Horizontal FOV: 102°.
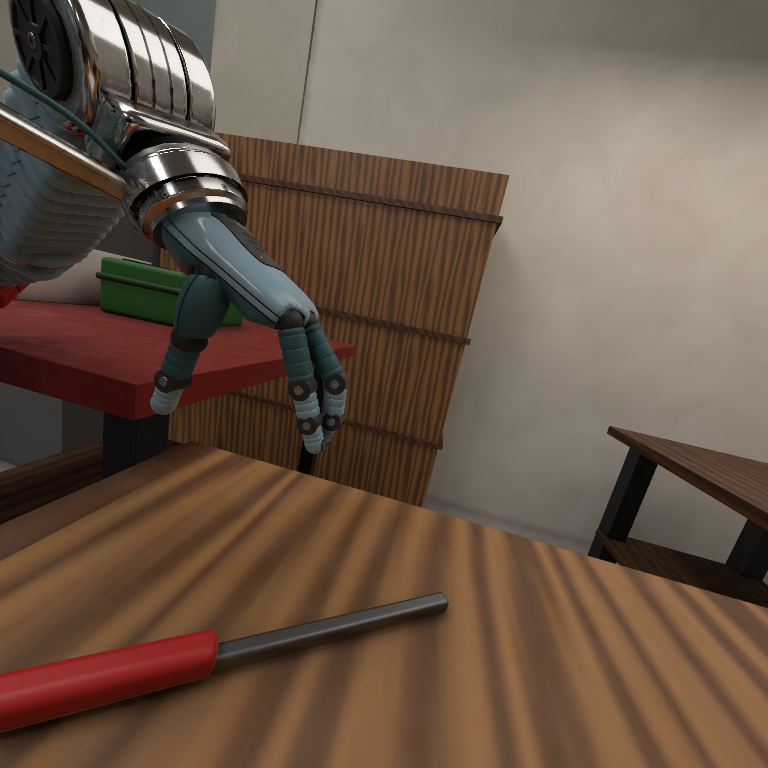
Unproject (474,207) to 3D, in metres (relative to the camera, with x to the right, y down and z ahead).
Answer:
(0.407, -0.794, 1.400)

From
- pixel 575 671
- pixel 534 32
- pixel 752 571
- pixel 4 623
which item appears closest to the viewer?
pixel 4 623

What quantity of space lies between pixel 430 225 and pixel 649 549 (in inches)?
70.39

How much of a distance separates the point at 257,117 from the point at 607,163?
6.442 ft

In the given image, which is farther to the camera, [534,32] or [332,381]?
[534,32]

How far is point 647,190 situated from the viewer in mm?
1594

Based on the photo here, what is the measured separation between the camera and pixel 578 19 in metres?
1.53

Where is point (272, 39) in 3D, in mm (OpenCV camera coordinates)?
(-629, -1944, 1756)

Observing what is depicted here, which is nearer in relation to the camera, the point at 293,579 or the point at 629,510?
the point at 293,579

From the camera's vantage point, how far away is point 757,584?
1.32m

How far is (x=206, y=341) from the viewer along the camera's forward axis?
0.18 metres

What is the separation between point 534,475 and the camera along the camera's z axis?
193.0 cm

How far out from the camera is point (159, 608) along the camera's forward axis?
195 millimetres

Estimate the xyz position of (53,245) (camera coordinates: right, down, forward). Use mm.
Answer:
(-282, -118, 266)

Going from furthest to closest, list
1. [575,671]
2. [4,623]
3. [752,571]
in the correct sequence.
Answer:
[752,571] → [575,671] → [4,623]

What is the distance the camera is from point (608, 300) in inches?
67.14

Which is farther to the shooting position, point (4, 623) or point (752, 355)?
point (752, 355)

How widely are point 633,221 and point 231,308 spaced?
6.539 ft

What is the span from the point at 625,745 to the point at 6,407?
93.65 inches

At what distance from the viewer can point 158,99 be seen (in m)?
0.17

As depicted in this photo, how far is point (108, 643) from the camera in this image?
0.17 metres

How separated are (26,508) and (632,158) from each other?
278.4cm

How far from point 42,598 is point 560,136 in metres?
2.31
